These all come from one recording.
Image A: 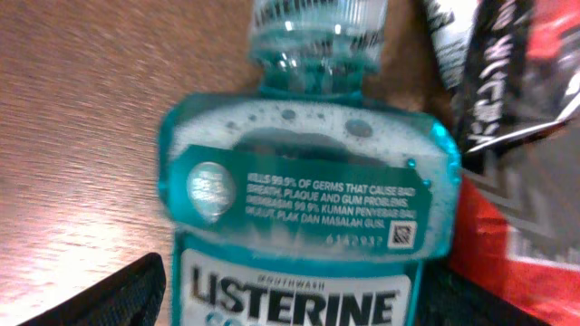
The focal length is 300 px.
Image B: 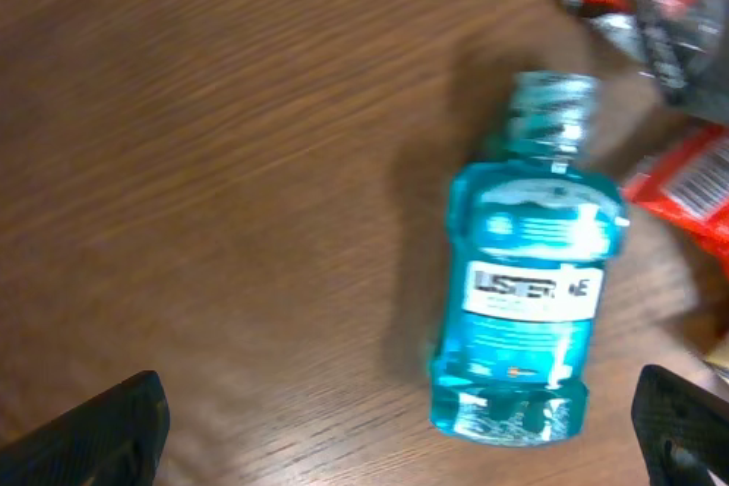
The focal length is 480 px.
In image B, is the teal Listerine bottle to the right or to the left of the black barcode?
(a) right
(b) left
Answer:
b
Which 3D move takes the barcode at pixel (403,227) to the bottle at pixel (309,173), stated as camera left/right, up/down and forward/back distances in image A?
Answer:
0.8 inches to the left; 0.4 inches up; 0.1 inches back
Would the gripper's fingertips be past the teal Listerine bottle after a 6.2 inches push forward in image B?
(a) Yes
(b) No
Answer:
a
